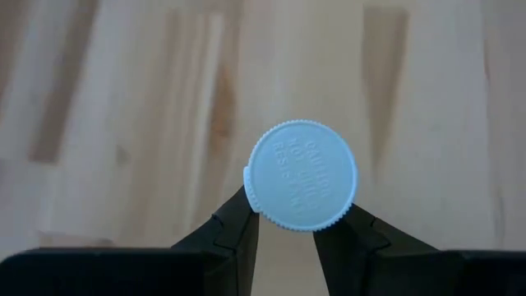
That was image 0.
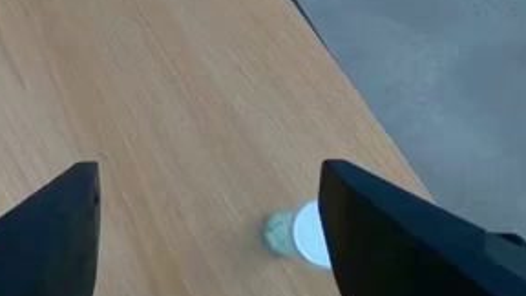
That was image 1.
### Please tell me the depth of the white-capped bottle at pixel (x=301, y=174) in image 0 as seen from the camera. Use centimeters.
6.7 cm

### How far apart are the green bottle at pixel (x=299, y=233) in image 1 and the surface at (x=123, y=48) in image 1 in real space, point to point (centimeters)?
13.4 cm

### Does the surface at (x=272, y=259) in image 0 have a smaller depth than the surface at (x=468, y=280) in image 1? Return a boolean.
false

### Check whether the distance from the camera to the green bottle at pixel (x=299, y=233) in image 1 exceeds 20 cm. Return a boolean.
true

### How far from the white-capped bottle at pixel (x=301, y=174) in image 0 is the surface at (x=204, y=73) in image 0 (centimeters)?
13.1 cm

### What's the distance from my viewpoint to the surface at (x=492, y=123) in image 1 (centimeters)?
148.0 cm

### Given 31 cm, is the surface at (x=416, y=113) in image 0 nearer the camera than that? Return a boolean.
true

